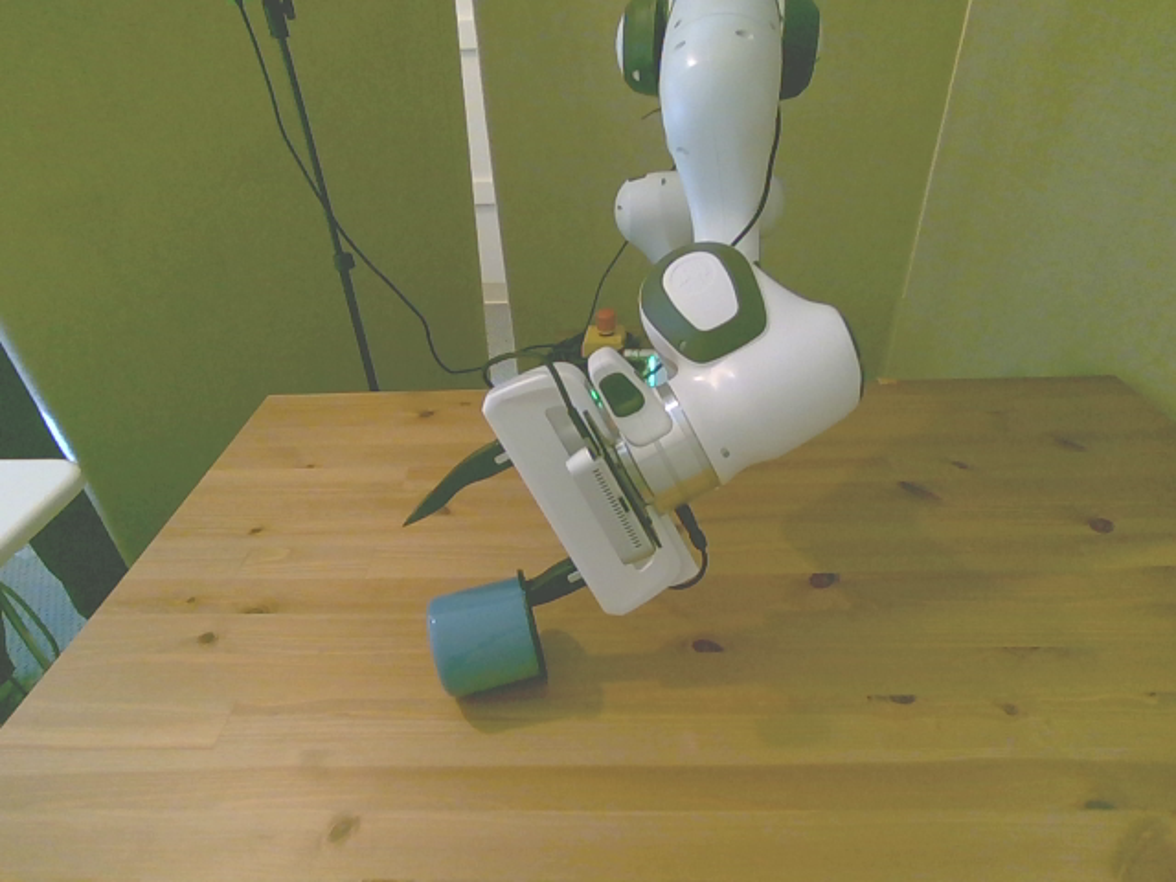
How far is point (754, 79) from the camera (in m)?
0.60
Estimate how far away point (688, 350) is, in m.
0.51
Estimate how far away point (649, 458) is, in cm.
49.8
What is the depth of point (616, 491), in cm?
53.1
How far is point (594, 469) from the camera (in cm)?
52.7
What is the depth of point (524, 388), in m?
0.51
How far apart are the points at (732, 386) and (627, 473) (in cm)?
9.4
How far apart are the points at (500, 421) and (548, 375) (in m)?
0.05
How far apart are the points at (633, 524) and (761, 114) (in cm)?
36.4
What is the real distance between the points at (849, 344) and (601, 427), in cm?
17.7
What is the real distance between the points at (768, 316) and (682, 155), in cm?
22.9
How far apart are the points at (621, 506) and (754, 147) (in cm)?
33.9
